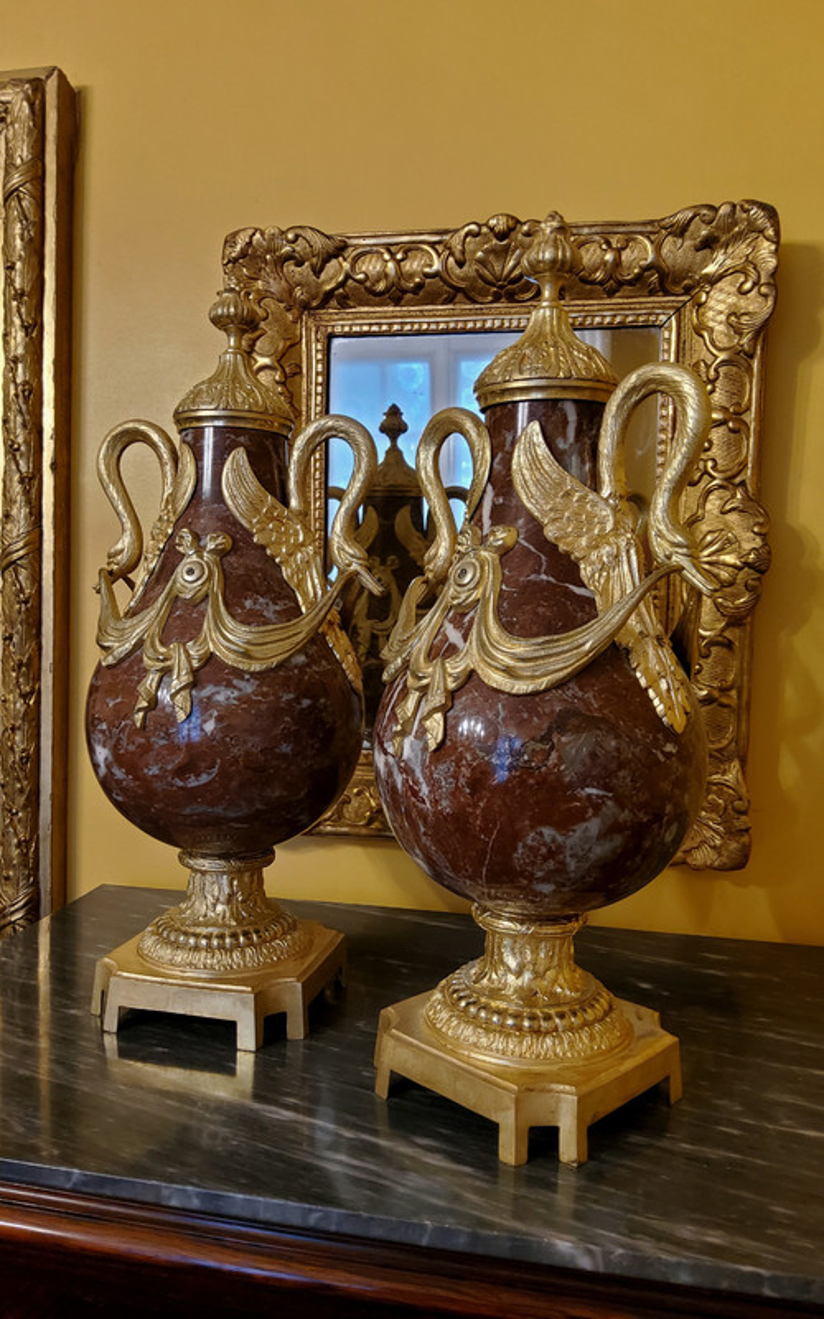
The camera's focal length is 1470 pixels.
**Report the depth value at the carved gilt mirror frame seen at [608, 291]. Measure in cm.**
Approximately 112.3 cm.

**Depth of the vase lid seen at [547, 335] from the viewer (cm)?**
Approximately 86.5 cm.

**In this picture, how far from the camera is the square gilt plinth seen at [221, 988] (cm)?**
Approximately 92.8 cm.

**What's the distance from my viewpoint to the gilded vase foot seen at [528, 1084] (cm)?**
Approximately 81.0 cm.

**How far does the camera sit from the spot at pixel [33, 596] (cm)?**
Approximately 125.2 cm.

**does the camera sit more than 200 cm from the spot at pixel [70, 210]
Return a boolean.**
False

**distance camera the spot at pixel [244, 685]
Measure in cm.**
Approximately 91.3 cm.

